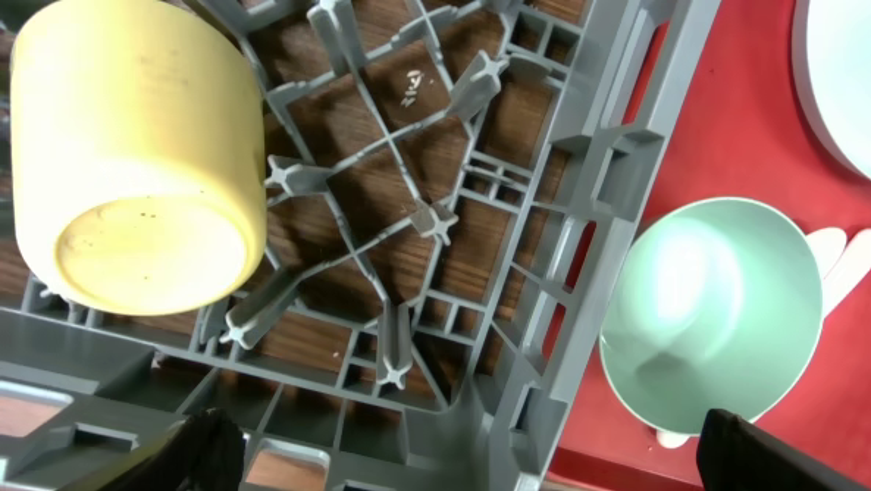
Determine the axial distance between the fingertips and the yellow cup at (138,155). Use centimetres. 4.4 cm
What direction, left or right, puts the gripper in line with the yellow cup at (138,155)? left
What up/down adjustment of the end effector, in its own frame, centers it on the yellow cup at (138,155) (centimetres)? up 4.6 cm
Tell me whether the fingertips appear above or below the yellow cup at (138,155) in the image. below
